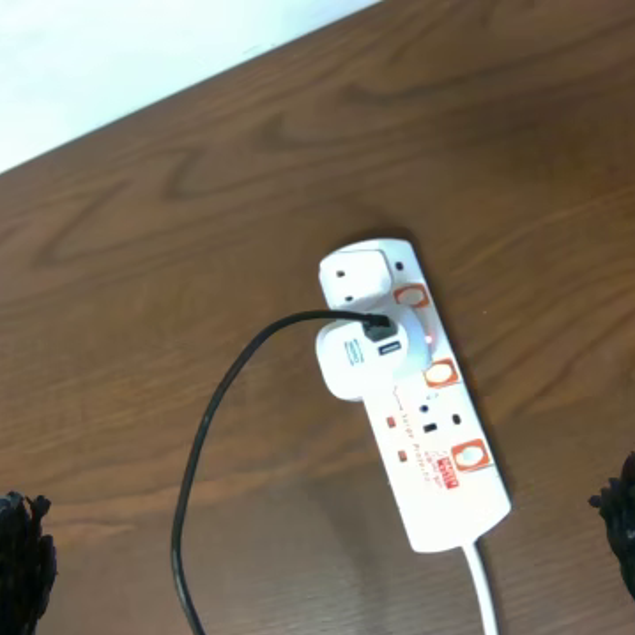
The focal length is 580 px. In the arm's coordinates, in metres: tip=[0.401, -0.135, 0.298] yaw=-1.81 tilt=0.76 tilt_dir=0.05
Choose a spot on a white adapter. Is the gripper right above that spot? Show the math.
White adapter: pixel (388, 365)
Going straight down, the gripper lands at: (423, 500)
Gap right in the picture ≈ -0.014 m
Gap up in the picture ≈ 0.078 m
Picture right, in the arm's axes = (cos(yaw), sin(yaw)) = (cos(-1.81), sin(-1.81)) = (-0.237, -0.972)
Picture up, in the arm's axes = (-sin(yaw), cos(yaw)) = (0.972, -0.237)
Move = gap right × picture right + gap up × picture up = -0.014 × (-0.237, -0.972) + 0.078 × (0.972, -0.237) = (0.079, -0.005) m
Target = tip + move = (0.401, -0.135) + (0.079, -0.005) = (0.480, -0.140) m
Length of the move = √(0.079² + (-0.005)²) = 0.079 m
Lined up (within 0.02 m)? 0.079 ≥ 0.02, so no
